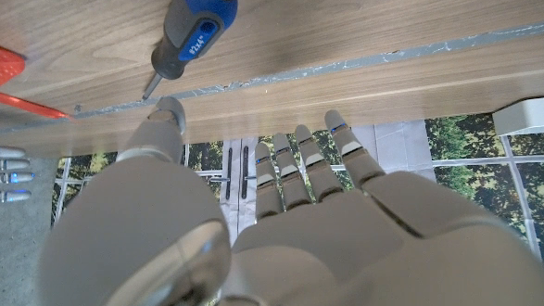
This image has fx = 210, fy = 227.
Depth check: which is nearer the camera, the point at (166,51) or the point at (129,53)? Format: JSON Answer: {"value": "point at (166,51)"}
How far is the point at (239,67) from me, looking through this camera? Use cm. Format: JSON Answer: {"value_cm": 22.9}
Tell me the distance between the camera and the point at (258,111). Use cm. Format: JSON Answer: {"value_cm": 36.4}
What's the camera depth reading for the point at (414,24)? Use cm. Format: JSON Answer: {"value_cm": 17.9}
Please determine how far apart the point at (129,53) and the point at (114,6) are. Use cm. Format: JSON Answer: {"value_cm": 5.7}
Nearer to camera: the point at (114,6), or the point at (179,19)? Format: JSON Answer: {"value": "point at (179,19)"}
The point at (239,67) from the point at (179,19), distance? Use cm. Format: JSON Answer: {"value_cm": 10.4}
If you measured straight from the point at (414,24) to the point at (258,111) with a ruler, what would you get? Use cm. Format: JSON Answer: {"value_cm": 23.9}
